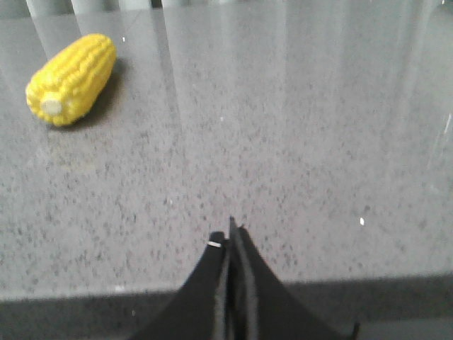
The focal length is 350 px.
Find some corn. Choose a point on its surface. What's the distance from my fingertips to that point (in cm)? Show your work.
Where the fingertips would meet: pixel (233, 257), depth ≈ 11.7 cm
Corn: pixel (61, 91), depth ≈ 28.0 cm
Ahead = object depth − fingertip depth = 28.0 − 11.7 = 16.3 cm
Right of the fingertips ≈ -13.2 cm
Down from the fingertips ≈ -8.8 cm
Total distance = √(ahead² + right² + down²) = √(16.3² + (-13.2)² + (-8.8)²) = 22.7 cm
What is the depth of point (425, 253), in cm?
17.4
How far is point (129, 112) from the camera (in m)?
0.32
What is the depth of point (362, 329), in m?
0.18
